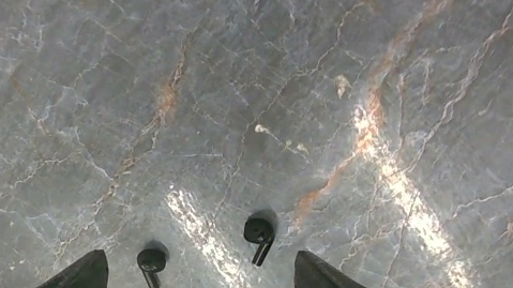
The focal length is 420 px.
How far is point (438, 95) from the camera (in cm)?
21.0
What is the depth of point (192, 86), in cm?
23.6
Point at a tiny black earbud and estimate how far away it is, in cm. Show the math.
Location: (258, 230)
Opposite edges: (258, 217), (258, 266)
Size in pixels = 266 - 217 = 49 px
True size ≈ 3.0 cm
Distance = focal length × true size / size in pixels = 420 × 3.0 / 49 = 25.7 cm
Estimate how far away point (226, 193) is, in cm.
24.9
